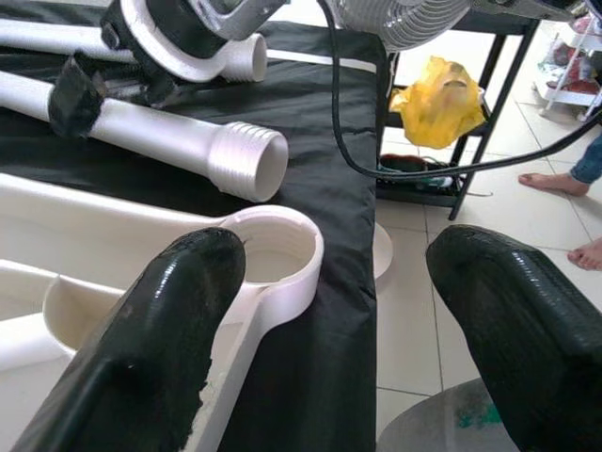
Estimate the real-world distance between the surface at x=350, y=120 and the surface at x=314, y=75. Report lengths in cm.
Approximately 12.8 centimetres
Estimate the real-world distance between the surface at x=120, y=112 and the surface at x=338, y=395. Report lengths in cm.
Approximately 24.7 centimetres
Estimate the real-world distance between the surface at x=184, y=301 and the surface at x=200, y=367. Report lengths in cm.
Approximately 1.6 centimetres
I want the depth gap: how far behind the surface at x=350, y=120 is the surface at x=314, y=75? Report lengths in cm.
Approximately 9.2 centimetres
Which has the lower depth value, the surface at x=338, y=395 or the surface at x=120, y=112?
The surface at x=338, y=395
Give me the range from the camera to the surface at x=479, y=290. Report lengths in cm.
Approximately 7.9 centimetres
